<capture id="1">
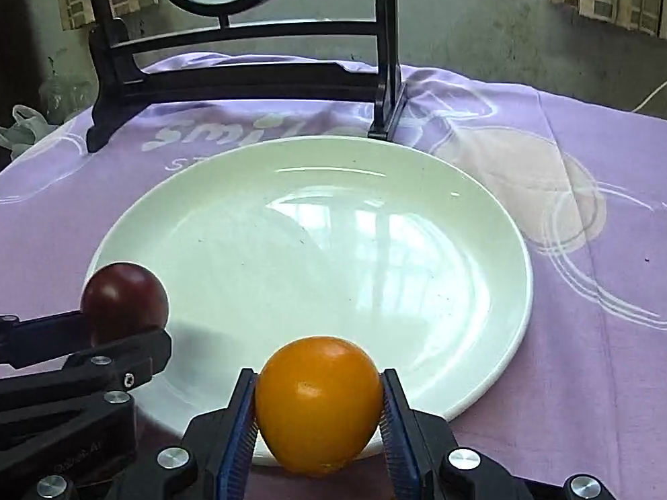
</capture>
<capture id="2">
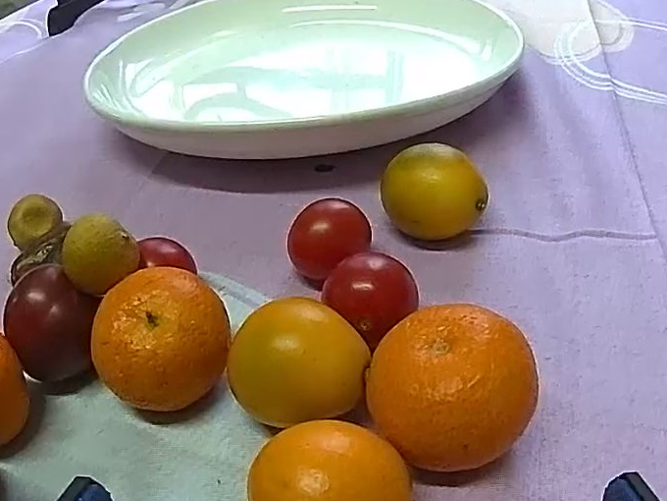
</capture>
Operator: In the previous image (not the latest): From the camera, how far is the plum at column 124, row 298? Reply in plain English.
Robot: The plum at column 124, row 298 has a depth from the camera of 15.2 centimeters.
